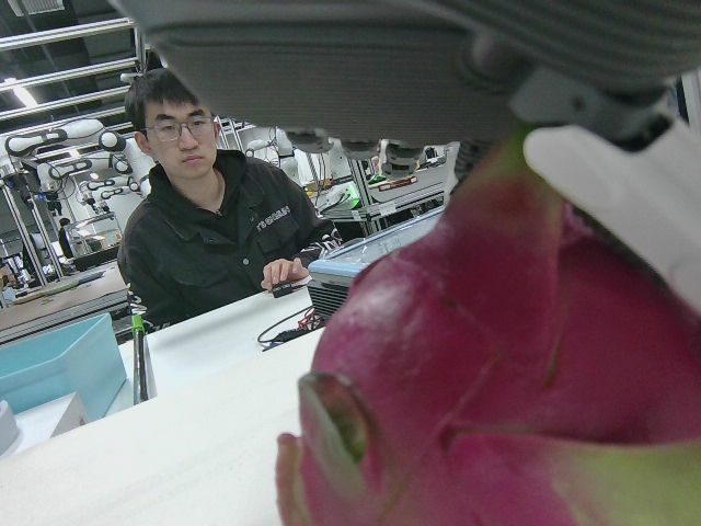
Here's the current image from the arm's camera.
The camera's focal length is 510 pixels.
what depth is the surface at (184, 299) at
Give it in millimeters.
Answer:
1216 mm
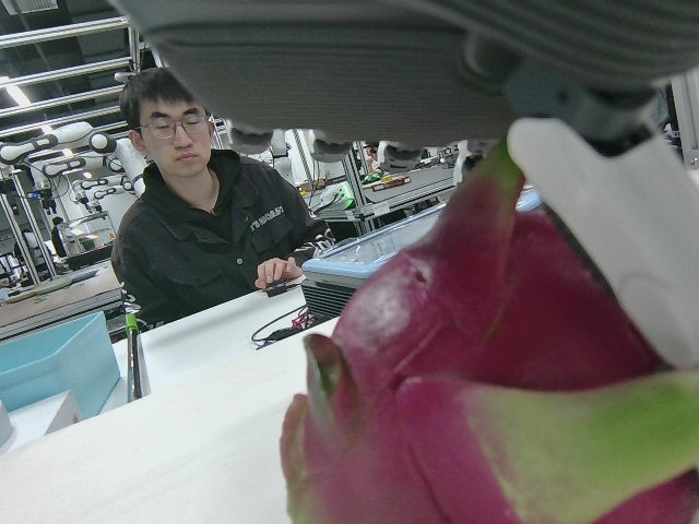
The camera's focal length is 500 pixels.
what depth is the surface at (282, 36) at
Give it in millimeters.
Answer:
77 mm
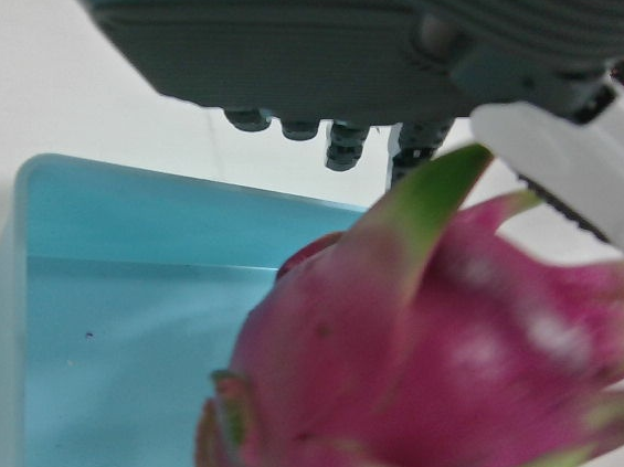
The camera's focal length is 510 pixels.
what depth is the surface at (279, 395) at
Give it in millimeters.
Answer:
109 mm
